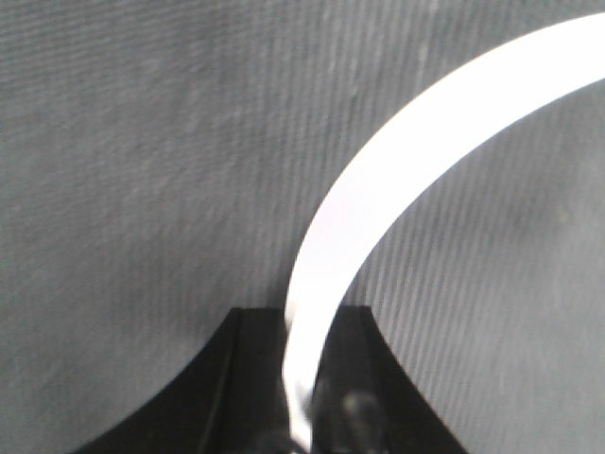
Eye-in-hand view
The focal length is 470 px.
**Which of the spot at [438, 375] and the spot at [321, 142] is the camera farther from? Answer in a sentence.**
Measured from the camera, the farther of the spot at [438, 375] and the spot at [321, 142] is the spot at [438, 375].

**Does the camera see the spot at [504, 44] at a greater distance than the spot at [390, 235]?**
No

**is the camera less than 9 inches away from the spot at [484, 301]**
Yes

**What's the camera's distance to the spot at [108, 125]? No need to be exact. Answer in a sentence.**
Along the camera's viewing axis, the spot at [108, 125] is 4 inches out.

